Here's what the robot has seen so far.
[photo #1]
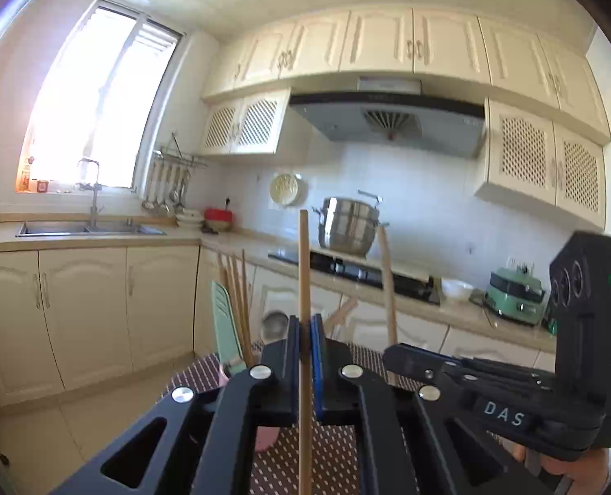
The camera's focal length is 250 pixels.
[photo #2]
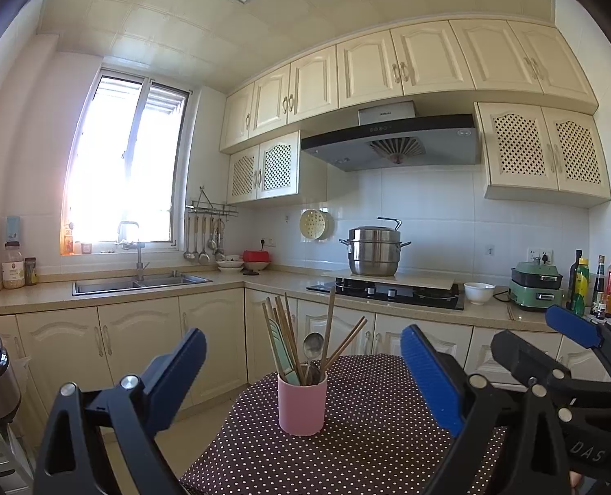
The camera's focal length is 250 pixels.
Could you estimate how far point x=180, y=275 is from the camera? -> 59.0 inches
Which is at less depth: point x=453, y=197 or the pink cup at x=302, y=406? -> the pink cup at x=302, y=406
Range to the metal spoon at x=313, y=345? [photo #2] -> 15.6 inches
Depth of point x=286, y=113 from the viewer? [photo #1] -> 52.6 inches
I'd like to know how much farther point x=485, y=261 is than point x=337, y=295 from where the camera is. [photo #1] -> 9.3 inches
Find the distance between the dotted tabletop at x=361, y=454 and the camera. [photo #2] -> 10.4 inches
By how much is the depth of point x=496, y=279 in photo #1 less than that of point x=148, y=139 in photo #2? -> 24.1 inches
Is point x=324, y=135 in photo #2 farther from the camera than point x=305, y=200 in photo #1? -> nope
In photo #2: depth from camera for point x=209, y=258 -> 69.1 inches
